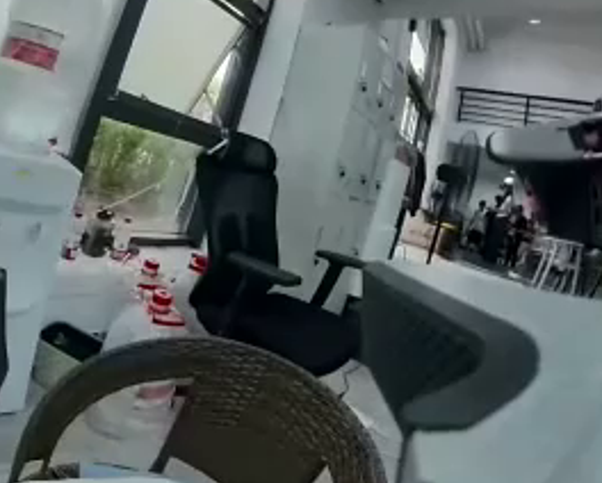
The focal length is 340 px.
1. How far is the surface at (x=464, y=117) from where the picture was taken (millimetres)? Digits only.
8110
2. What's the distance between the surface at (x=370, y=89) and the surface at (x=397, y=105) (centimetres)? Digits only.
58.8
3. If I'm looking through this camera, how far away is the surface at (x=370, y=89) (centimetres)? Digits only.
184.6
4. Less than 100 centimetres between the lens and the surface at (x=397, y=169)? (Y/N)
N.
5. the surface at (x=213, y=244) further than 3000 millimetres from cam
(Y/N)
N.
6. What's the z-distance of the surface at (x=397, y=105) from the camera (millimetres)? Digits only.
2349
